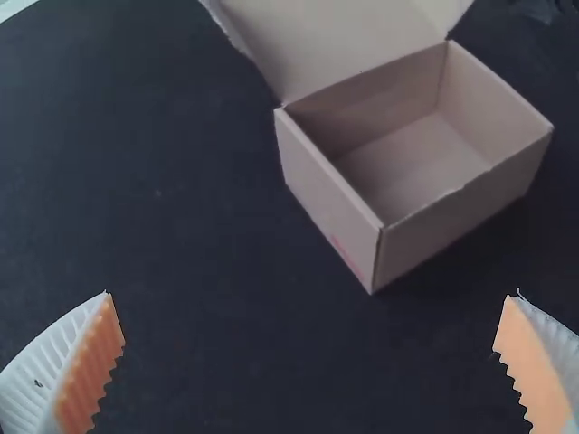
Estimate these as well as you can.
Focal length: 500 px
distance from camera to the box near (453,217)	33.9 cm
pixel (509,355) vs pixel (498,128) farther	pixel (498,128)
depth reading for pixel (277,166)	43.5 cm
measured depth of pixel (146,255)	39.0 cm
